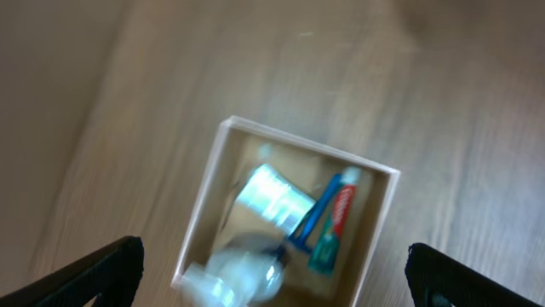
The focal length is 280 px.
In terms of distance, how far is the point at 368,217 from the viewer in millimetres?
324

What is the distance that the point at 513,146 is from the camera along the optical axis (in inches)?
13.62

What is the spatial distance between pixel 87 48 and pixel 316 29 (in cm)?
36.0

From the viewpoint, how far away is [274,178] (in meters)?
0.359

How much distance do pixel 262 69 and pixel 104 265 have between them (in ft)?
1.196

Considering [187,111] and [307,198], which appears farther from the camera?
[187,111]

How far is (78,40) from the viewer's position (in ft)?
1.441

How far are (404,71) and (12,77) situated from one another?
0.623 m

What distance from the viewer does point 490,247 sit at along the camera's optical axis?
0.343 meters

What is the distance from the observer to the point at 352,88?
0.382 m

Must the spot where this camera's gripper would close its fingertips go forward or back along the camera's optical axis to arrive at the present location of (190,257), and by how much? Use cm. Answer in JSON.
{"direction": "forward", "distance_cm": 21.9}

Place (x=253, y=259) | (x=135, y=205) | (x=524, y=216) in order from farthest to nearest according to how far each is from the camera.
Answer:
(x=135, y=205)
(x=524, y=216)
(x=253, y=259)

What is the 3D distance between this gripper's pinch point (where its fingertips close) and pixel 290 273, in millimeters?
310

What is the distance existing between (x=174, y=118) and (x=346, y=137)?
25.4cm

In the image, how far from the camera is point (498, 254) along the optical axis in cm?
34.1

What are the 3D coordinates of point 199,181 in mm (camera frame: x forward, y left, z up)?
(408, 109, -39)

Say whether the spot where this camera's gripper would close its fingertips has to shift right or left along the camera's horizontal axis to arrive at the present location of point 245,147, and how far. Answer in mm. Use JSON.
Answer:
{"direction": "left", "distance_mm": 38}

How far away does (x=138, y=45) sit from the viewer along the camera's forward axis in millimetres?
437

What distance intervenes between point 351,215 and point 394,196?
0.203ft

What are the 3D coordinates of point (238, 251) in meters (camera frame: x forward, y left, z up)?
(0.280, 0.036, -0.098)

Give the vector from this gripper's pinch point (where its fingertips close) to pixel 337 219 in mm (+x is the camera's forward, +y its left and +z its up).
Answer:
(262, -84, -50)

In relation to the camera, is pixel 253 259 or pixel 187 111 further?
pixel 187 111

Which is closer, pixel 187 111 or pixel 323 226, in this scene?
pixel 323 226

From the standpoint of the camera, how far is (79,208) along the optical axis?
43.5 cm

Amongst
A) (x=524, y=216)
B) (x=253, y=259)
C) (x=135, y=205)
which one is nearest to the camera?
(x=253, y=259)

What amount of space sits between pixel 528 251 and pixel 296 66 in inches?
14.78

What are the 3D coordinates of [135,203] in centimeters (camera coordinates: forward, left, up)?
(42.1, 21.1, -7.5)
